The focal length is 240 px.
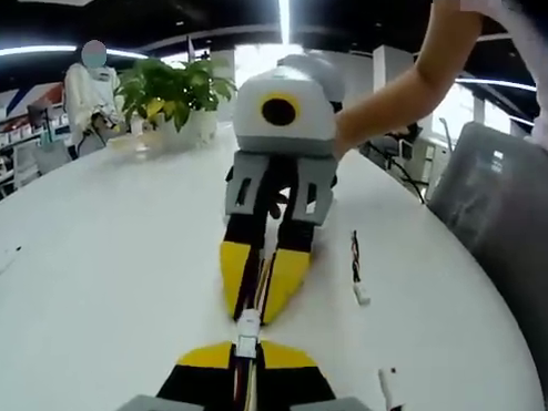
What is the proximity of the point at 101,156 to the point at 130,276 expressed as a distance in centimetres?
84.3

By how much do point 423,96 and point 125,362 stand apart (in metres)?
0.429

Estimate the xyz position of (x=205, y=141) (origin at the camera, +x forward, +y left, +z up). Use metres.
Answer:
(0.664, 0.200, 0.197)

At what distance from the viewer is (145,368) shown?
0.092m

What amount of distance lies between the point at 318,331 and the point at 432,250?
17.4 cm

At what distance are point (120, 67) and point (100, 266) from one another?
6523mm

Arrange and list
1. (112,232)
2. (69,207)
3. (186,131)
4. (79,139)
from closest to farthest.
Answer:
(112,232), (69,207), (186,131), (79,139)

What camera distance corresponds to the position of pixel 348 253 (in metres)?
0.207

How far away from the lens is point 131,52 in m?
3.985

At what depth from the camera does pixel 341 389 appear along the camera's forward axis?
0.299 feet

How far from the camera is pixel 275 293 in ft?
0.434

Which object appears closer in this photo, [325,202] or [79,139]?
[325,202]

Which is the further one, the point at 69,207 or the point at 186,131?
the point at 186,131

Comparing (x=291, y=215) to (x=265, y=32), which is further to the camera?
(x=265, y=32)

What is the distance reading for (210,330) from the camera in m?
0.125

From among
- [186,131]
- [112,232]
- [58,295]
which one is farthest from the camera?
[186,131]

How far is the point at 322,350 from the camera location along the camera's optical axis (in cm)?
11.5

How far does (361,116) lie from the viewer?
266 millimetres

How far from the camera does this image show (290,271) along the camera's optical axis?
139 mm

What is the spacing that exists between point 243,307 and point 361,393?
0.295 feet

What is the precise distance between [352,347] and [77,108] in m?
1.505

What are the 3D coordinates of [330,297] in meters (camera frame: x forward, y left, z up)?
(0.156, -0.041, -0.065)

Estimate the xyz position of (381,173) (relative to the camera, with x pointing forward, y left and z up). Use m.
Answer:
(0.486, -0.241, 0.077)
